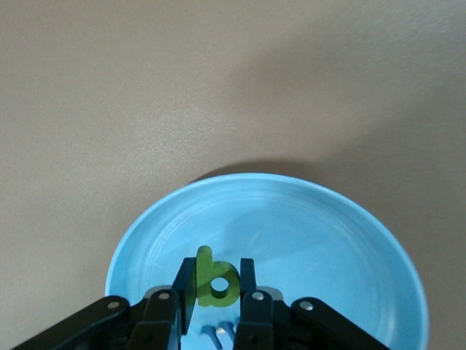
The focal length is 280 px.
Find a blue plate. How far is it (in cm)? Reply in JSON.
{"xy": [314, 244], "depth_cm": 18.0}
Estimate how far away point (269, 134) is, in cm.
17.5
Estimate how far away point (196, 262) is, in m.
0.155
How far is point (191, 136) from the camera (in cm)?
18.2
